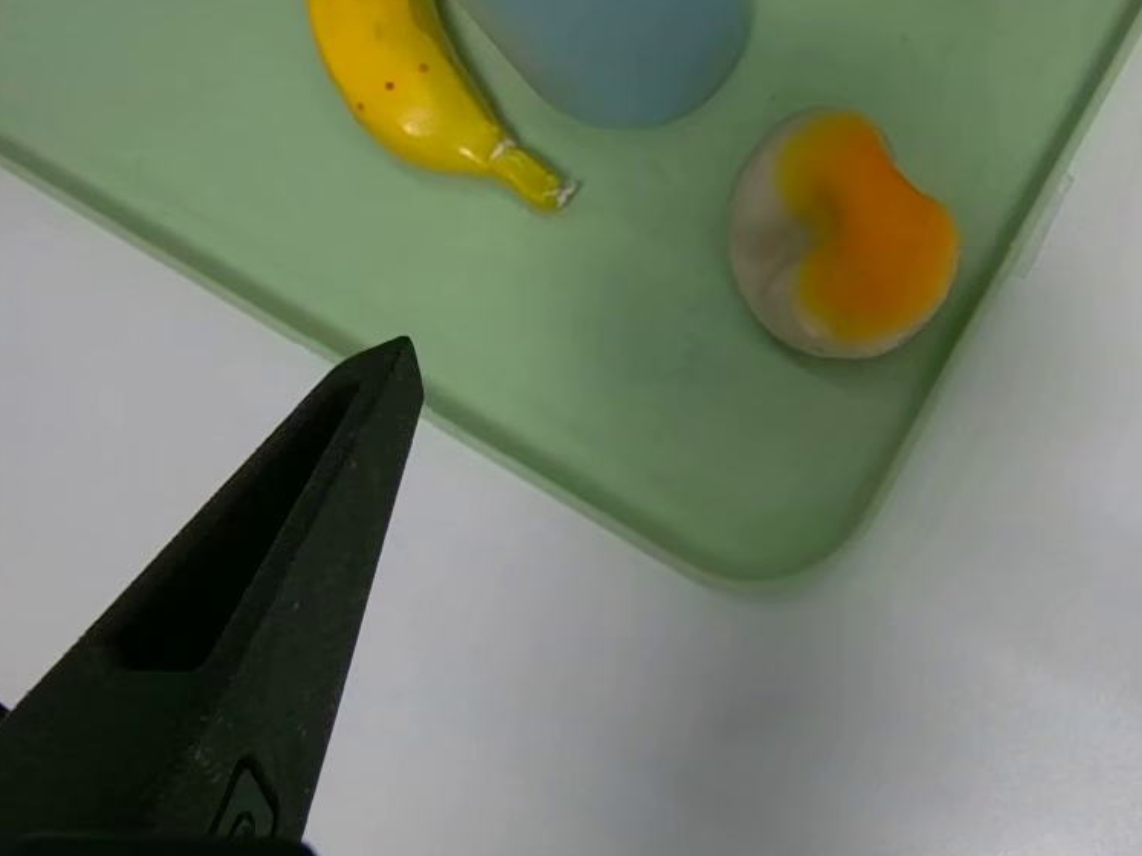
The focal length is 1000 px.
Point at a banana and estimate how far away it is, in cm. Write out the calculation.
Pixel: (413, 101)
Endpoints: (342, 95), (442, 27)
Size in pixels = sqrt((442 - 342)**2 + (95 - 27)**2) = 121 px
Real size ~ 3.3 cm
Distance from the camera = focal length * real size / size in pixels = 1000 * 3.3 / 121 = 27.3 cm
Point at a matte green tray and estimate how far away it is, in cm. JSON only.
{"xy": [72, 12], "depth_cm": 32.2}
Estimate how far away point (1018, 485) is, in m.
0.256
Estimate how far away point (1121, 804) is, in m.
0.242
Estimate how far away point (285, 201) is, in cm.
30.0
